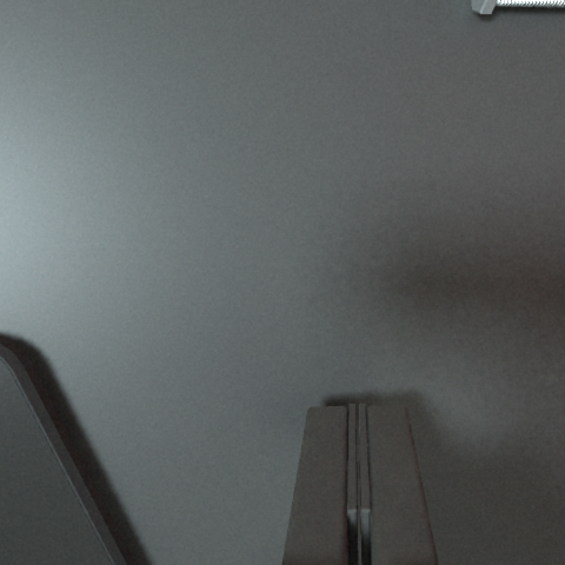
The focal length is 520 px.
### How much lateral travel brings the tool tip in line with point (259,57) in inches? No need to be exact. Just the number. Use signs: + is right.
-1

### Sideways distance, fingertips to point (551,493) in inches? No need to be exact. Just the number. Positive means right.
+2

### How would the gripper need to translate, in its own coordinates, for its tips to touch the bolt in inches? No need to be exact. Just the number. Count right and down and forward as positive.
+1, -4, +1

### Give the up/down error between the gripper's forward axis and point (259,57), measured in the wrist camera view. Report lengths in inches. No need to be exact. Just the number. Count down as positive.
-3

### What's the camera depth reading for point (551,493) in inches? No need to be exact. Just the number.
6

